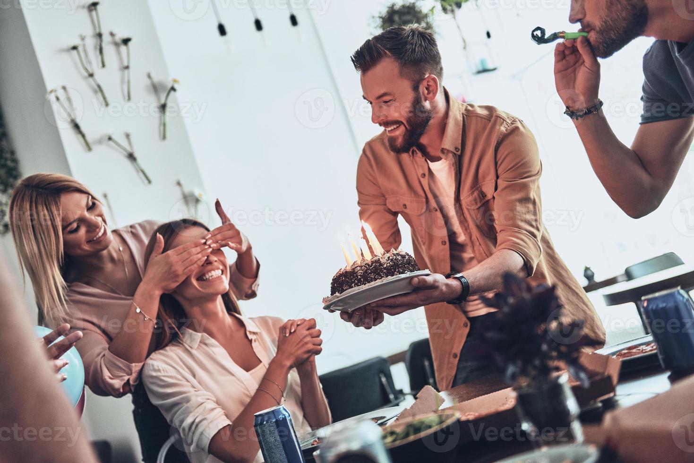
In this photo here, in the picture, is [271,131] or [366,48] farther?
[271,131]

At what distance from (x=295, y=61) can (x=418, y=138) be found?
323 cm

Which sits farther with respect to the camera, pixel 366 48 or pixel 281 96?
pixel 281 96

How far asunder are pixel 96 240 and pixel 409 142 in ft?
5.21

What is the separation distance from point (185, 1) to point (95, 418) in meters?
3.35

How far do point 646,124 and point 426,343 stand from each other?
1962mm

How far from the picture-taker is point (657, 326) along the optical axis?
1160 mm

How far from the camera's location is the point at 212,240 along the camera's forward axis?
2514mm

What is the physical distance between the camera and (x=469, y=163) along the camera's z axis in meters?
2.27

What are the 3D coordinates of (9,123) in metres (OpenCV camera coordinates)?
(-2.68, -0.86, 4.63)

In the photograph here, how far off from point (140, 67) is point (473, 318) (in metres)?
3.22

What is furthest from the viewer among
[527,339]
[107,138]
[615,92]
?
[615,92]

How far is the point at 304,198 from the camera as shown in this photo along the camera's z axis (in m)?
5.07

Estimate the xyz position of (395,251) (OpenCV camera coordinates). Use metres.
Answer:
(0.16, 0.07, 1.98)

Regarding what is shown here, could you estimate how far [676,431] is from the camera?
2.65 ft

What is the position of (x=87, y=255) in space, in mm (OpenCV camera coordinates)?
(-1288, 121, 2898)

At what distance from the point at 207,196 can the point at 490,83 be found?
9.46 ft

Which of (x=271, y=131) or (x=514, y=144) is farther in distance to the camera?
(x=271, y=131)

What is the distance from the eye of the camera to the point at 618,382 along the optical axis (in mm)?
1225

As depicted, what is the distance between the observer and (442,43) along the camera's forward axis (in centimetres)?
534

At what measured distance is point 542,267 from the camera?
2.17 meters

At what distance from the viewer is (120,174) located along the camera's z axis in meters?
4.01

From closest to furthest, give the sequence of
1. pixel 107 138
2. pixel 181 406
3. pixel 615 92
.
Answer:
pixel 181 406 < pixel 107 138 < pixel 615 92
